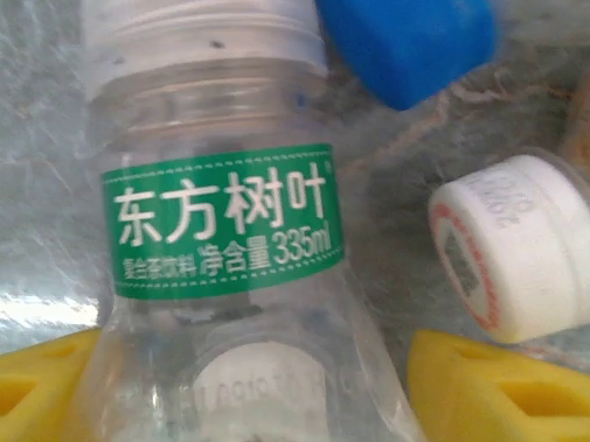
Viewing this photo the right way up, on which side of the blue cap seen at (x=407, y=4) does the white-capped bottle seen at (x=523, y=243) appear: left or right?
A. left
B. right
B
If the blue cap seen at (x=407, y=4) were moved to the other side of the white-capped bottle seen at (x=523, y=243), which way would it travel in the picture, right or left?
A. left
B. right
B
